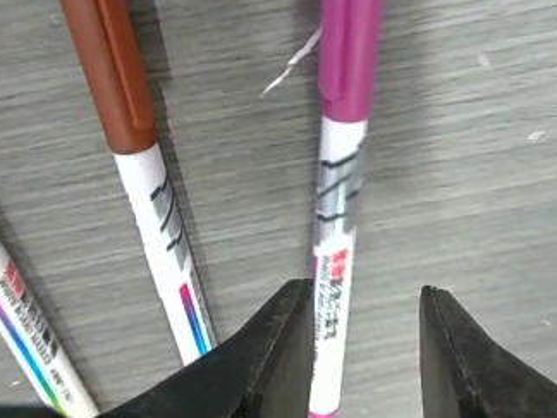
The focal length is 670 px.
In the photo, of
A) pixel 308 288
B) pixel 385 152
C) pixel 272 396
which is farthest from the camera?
pixel 385 152

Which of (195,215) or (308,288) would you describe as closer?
(308,288)

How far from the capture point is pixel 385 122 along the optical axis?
0.520 feet

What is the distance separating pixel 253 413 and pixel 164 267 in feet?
0.312

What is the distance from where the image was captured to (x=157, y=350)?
197 mm

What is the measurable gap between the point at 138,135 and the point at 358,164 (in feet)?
0.160

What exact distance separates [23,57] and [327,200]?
73mm

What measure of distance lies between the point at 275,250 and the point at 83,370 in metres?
0.069

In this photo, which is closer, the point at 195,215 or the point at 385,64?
the point at 385,64

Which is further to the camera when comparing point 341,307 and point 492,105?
point 341,307

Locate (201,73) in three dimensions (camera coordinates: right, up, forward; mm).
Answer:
(-16, 30, 153)

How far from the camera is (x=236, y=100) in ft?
0.513

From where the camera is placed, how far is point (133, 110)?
146mm

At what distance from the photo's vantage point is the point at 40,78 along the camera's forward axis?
0.155 metres

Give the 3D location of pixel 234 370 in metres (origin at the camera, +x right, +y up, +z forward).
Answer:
(-0.006, -0.022, 0.094)

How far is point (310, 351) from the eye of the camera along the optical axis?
0.135 metres

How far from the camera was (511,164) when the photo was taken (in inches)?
6.43

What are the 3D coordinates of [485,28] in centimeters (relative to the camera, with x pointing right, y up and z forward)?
(4.6, 4.0, 14.5)

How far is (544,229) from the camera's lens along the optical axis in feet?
0.569

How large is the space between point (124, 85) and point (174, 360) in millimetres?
89

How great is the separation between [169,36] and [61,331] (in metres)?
0.091

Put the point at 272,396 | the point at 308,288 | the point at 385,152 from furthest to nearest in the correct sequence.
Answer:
the point at 385,152 → the point at 308,288 → the point at 272,396

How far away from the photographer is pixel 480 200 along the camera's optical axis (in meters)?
0.169
